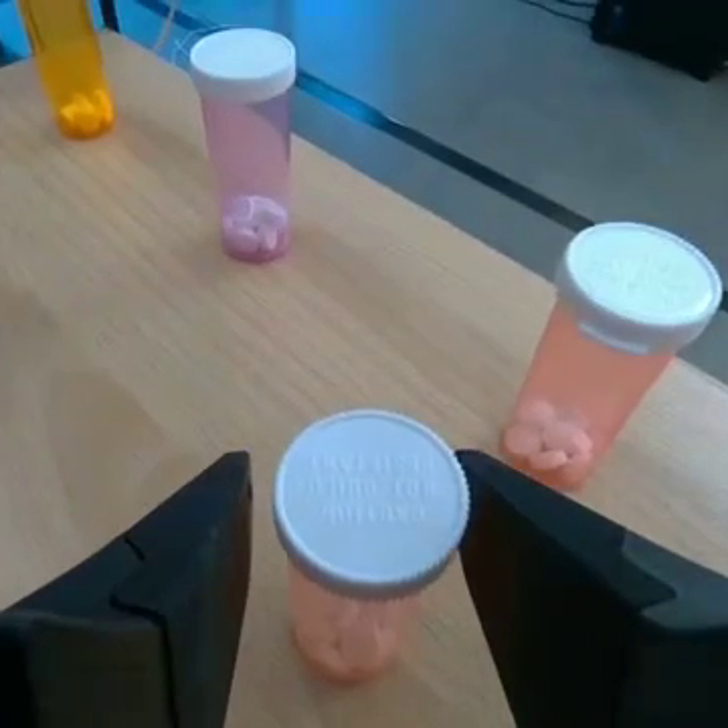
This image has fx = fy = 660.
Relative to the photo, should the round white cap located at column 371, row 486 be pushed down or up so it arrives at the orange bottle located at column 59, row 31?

up

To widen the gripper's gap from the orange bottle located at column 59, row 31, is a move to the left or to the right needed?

right

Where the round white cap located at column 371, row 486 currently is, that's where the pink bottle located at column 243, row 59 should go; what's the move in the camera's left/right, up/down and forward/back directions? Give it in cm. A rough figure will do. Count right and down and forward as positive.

+2, +9, -7

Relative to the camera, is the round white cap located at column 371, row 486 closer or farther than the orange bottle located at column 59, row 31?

closer

